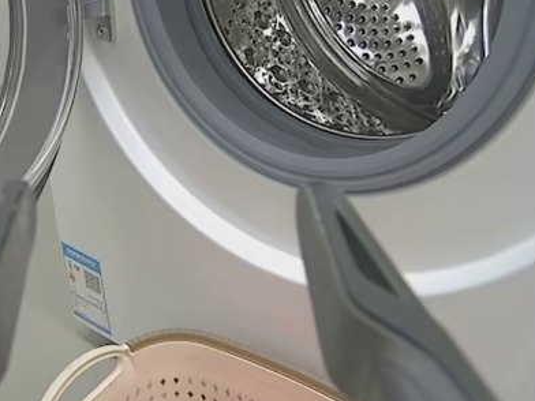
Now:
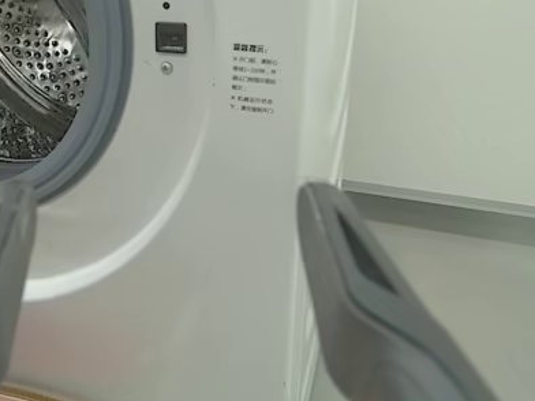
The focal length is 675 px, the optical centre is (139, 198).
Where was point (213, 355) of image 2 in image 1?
out of view
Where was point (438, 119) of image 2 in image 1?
out of view
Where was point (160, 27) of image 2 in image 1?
out of view
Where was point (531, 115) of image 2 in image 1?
out of view
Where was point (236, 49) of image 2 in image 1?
out of view
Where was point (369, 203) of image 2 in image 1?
out of view
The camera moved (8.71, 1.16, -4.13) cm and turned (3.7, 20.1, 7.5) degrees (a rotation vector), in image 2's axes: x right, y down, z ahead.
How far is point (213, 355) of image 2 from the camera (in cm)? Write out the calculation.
Same point in image 1: out of view, so can't triangulate
Estimated depth: about 55.9 cm
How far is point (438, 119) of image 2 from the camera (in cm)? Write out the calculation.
Same point in image 1: out of view, so can't triangulate
Estimated depth: about 102.6 cm
